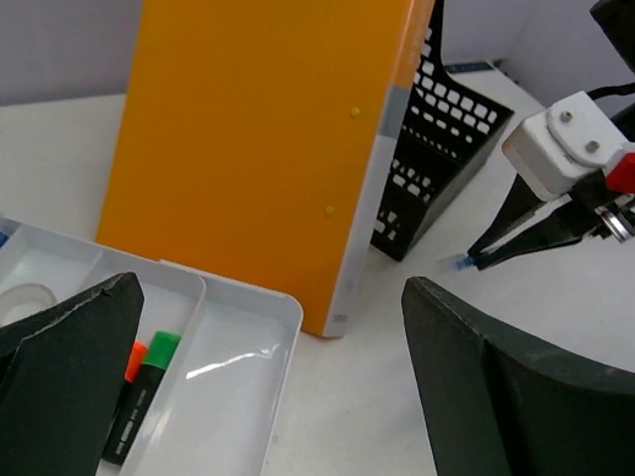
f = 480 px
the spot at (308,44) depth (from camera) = 40 cm
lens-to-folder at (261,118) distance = 42 cm
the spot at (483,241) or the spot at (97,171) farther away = The spot at (97,171)
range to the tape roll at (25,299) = 40 cm
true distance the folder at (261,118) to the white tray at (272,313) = 18 cm
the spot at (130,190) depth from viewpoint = 44 cm
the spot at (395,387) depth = 43 cm
